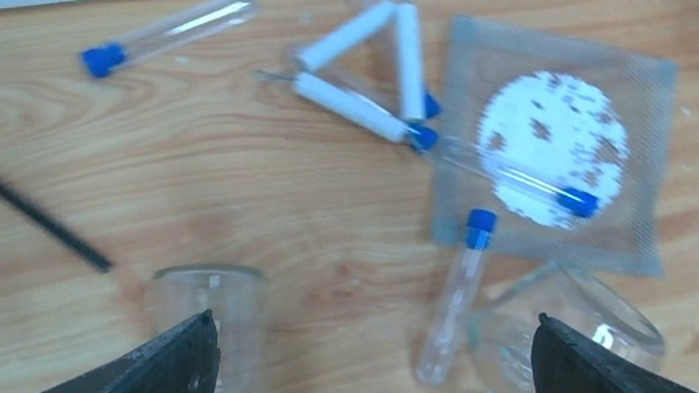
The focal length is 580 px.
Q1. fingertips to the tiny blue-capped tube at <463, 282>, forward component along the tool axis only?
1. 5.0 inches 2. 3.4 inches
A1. 2

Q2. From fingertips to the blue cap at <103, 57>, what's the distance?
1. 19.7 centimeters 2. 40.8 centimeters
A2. 1

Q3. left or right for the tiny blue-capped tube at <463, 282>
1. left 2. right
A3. 2

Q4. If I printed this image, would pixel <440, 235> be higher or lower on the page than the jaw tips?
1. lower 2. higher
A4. 2

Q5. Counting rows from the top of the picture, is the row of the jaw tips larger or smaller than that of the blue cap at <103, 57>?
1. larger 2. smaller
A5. 1

